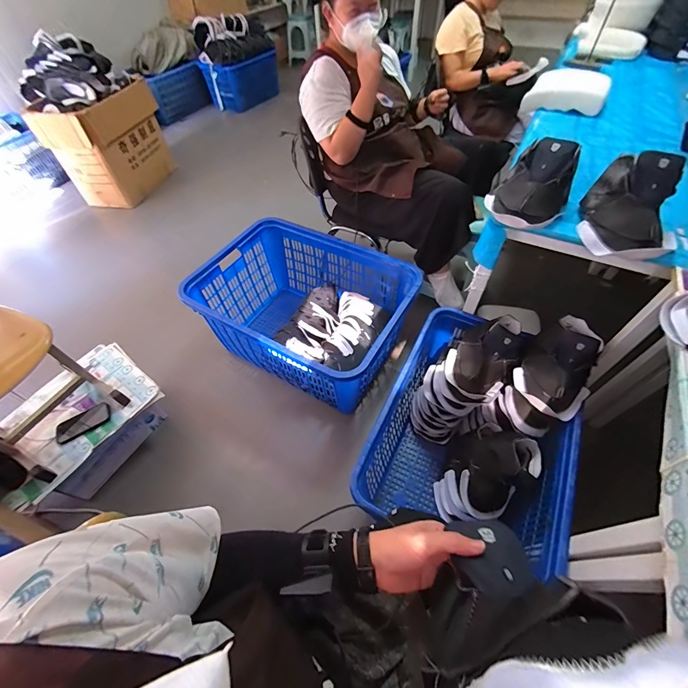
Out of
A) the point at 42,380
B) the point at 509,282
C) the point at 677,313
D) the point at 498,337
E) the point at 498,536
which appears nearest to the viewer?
the point at 498,536

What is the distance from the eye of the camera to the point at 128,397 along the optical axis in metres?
1.18

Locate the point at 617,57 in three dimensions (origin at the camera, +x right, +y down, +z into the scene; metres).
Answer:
(1.330, -1.391, 1.589)

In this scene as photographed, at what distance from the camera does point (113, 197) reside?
228.5 centimetres

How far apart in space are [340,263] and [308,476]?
36.05 inches

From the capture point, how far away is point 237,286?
1.53 m

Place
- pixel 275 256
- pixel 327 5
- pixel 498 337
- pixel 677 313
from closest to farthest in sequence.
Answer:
pixel 677 313, pixel 498 337, pixel 327 5, pixel 275 256

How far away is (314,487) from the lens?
126.2 centimetres

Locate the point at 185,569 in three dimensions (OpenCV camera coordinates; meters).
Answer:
(-0.168, 0.239, 0.347)

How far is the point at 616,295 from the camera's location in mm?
1733

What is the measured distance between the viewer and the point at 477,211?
4.342 ft

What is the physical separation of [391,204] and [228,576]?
1.22 m

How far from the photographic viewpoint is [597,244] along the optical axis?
2.587ft

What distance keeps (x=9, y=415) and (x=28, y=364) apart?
20.26 inches

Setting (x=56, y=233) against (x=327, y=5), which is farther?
(x=56, y=233)

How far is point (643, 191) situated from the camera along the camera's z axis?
2.416ft

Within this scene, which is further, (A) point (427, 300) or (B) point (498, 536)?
(A) point (427, 300)

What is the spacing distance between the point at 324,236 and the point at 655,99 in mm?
1419

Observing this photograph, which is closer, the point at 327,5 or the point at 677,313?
the point at 677,313

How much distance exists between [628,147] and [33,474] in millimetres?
2171

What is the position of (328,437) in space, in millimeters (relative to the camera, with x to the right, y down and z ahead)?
(-63, 374, 1317)

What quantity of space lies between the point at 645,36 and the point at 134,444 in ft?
9.72

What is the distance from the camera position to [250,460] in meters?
1.30
